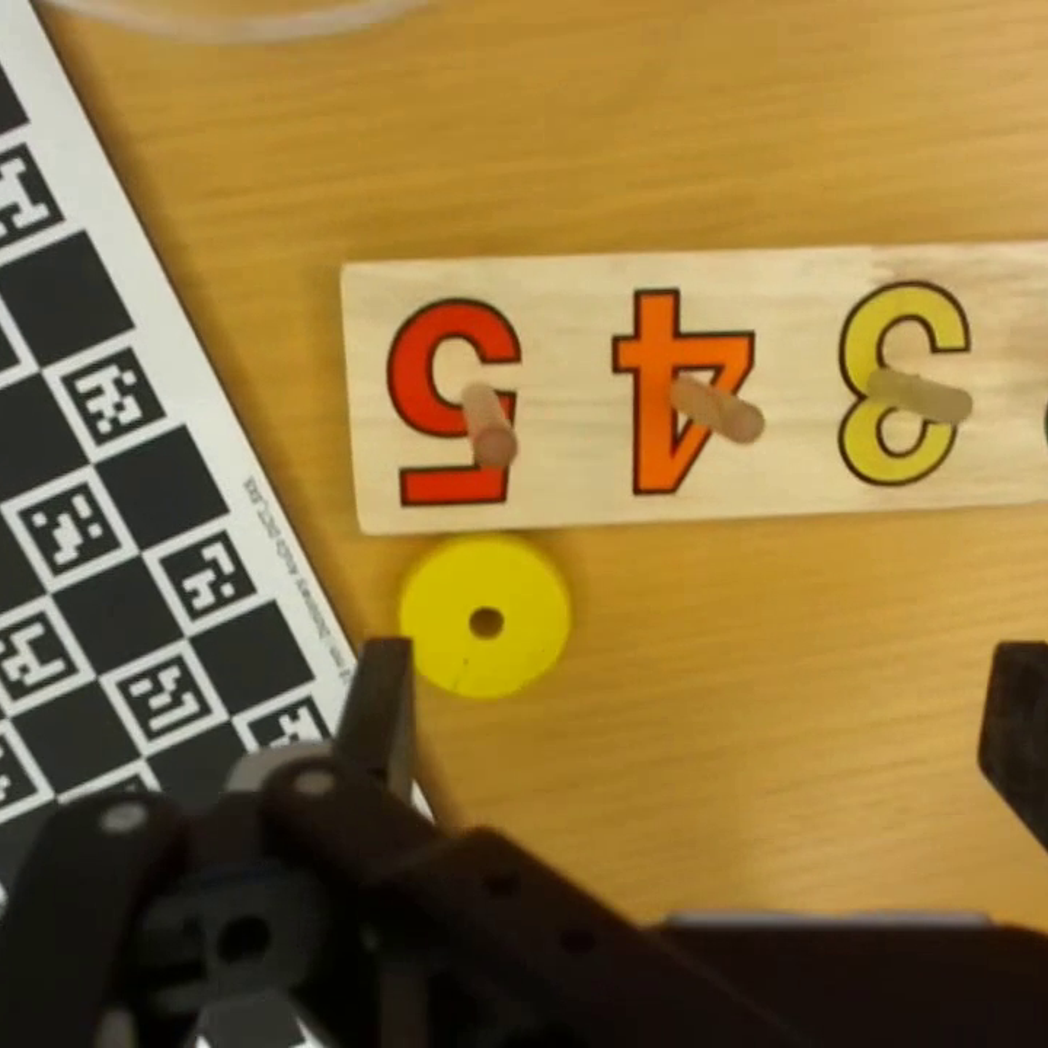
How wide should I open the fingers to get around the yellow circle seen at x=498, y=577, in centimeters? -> approximately 3.7 centimeters
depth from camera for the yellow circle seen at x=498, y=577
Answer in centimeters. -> approximately 22.3 centimeters
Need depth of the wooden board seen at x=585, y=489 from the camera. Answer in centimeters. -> approximately 21.7 centimeters
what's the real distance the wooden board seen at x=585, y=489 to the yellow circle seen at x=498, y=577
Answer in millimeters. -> approximately 26 millimeters
